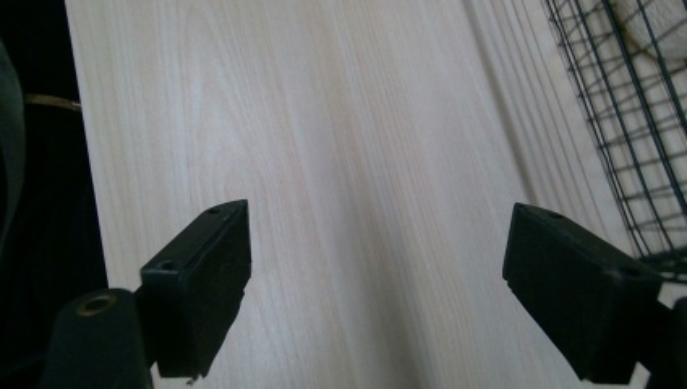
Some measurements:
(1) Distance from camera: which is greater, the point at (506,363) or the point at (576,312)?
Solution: the point at (506,363)
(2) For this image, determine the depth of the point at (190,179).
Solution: 17.4 centimetres
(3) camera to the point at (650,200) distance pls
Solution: 16.0 centimetres
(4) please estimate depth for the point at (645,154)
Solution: 16.3 centimetres
